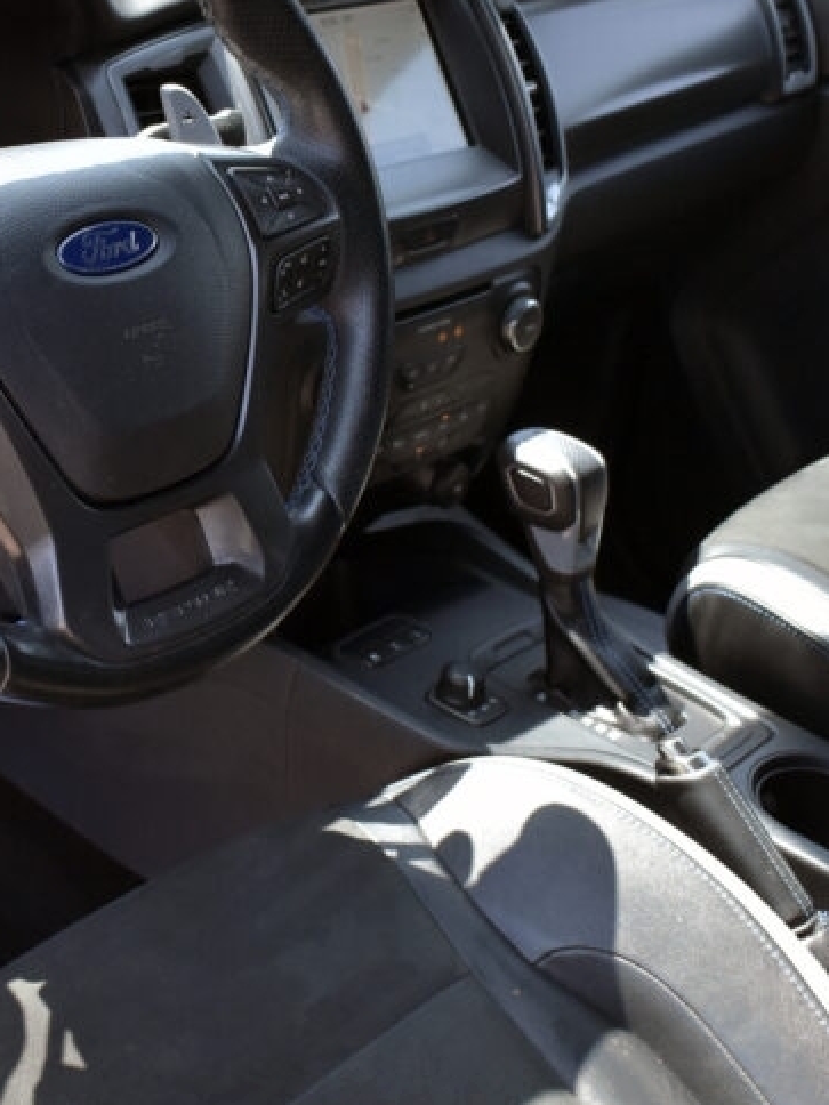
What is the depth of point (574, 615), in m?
1.080
